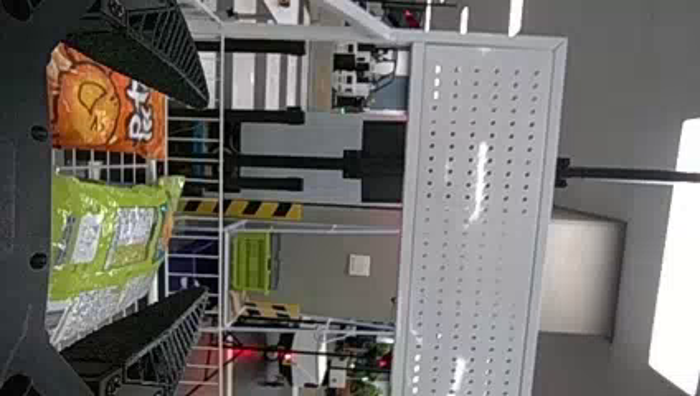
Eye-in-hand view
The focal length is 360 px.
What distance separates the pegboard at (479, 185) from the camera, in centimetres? About 45.8 centimetres.
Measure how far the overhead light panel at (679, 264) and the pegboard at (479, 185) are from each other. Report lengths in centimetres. They're about 176.8 centimetres apart.
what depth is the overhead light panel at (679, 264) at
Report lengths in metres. It's roughly 1.594 metres from the lens.
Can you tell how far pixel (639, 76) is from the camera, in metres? Somewhere near 2.042 metres.
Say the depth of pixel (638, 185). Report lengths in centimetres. Approximately 200.6 centimetres.
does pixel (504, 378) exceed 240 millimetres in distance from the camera Yes.
